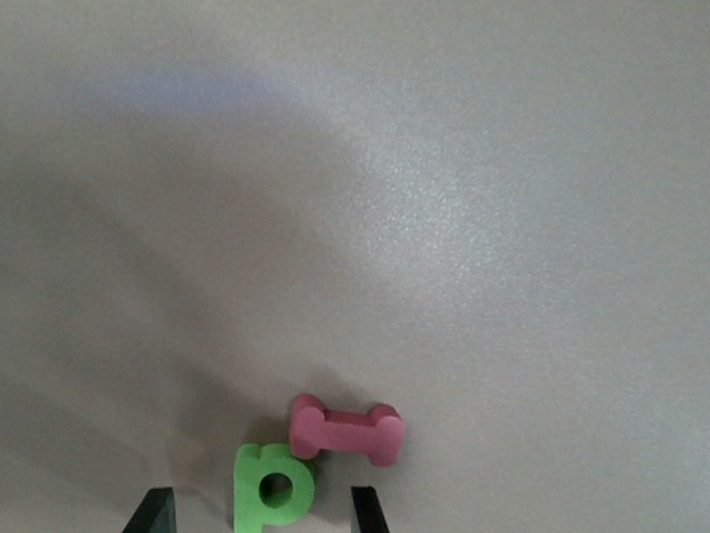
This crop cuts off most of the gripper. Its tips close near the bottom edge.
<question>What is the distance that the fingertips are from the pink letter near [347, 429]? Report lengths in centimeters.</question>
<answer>Approximately 4.2 centimeters</answer>
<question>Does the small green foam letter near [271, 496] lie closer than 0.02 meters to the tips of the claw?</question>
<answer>Yes</answer>
